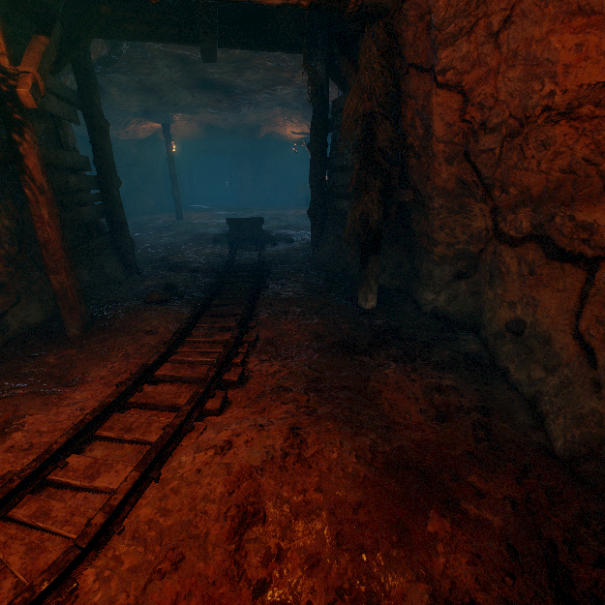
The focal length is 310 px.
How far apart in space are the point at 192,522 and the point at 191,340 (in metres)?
2.37

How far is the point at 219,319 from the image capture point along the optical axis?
173 inches

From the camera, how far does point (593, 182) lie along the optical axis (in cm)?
228

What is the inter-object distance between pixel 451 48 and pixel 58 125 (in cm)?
529

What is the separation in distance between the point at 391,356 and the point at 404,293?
6.72 feet

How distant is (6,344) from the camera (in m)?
4.05

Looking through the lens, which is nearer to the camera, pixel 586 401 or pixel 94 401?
pixel 586 401

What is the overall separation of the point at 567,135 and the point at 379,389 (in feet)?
8.48

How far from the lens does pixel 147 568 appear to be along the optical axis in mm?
1567

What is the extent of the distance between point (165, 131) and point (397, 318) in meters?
16.6

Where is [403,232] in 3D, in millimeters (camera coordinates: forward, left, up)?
(5214, -1695, 1176)

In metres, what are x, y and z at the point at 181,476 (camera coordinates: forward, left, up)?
(2.03, 0.79, -1.14)

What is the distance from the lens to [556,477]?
204cm

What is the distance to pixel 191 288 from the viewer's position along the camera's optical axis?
6.05 m

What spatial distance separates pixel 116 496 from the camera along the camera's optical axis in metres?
1.84

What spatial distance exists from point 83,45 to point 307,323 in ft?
17.3

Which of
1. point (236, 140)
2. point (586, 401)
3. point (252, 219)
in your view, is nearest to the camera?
point (586, 401)

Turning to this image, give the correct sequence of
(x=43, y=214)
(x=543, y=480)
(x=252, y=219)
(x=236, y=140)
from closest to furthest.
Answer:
(x=543, y=480) < (x=43, y=214) < (x=252, y=219) < (x=236, y=140)

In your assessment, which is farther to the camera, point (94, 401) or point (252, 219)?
point (252, 219)

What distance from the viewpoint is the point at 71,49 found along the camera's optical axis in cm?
445

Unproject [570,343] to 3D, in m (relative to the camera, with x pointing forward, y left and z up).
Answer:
(2.48, -2.13, -0.32)

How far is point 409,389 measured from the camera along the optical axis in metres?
3.07

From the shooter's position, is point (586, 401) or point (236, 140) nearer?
point (586, 401)
